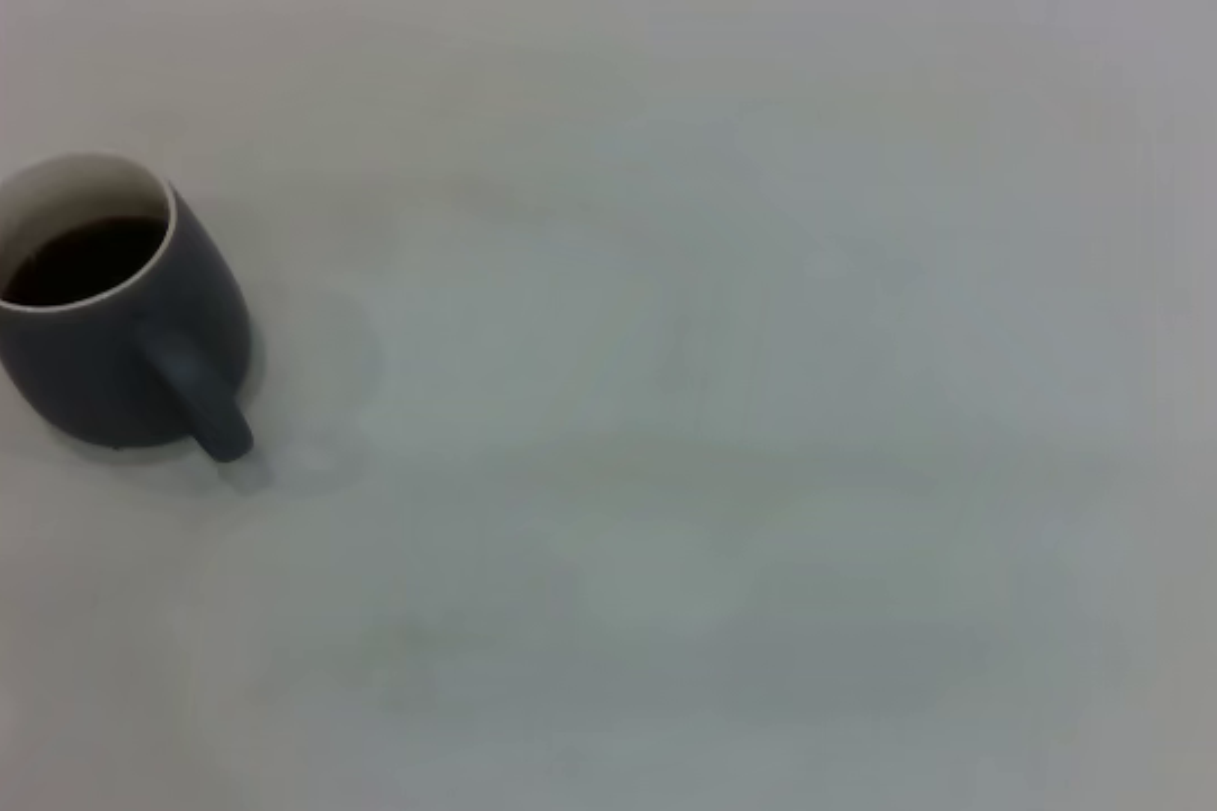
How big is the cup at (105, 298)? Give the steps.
Real size ≈ 11.7 cm
Edge pixels: (34, 167), (181, 437)
Size in the image = √((181 − 34)² + (437 − 167)²) = 307 px
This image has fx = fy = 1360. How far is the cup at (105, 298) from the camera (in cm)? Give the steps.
Distance from the camera = focal length × real size / size in the image = 1360 × 11.7 / 307 = 51.8 cm
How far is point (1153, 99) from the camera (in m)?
0.653
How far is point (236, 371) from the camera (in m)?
0.561
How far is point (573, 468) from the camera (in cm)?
55.4
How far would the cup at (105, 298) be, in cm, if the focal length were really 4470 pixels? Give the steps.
Distance from the camera = focal length × real size / size in the image = 4470 × 11.7 / 307 = 170.4 cm
